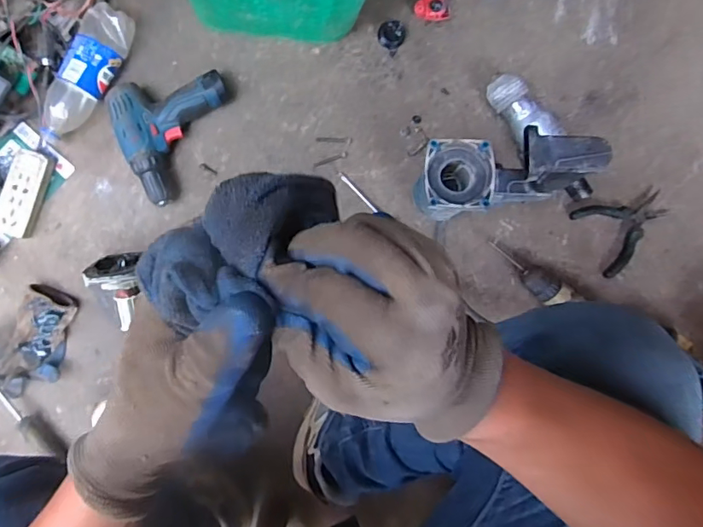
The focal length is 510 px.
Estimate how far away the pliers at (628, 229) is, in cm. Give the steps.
Edge pixels: (656, 190), (603, 277)
Physical size across the view ≈ 15.7 cm
Size in pixels = √((656 - 603)² + (277 - 190)²) = 102 px
Depth = focal length × physical size / size in pixels = 510 × 15.7 / 102 = 78.5 cm
